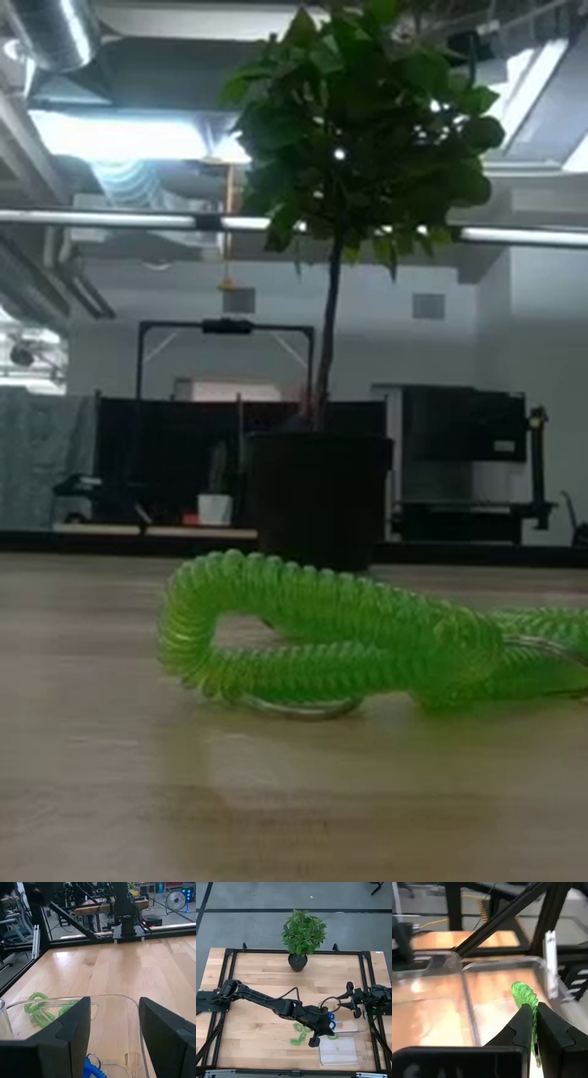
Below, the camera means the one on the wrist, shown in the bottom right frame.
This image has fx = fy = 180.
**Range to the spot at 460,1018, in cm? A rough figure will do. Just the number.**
35

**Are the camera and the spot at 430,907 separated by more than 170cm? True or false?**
True

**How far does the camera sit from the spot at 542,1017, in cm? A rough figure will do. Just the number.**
8

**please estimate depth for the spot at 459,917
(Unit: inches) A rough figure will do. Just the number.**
34

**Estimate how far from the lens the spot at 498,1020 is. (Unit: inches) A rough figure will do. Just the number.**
14

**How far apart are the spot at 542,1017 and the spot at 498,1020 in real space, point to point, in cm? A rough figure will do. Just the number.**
27

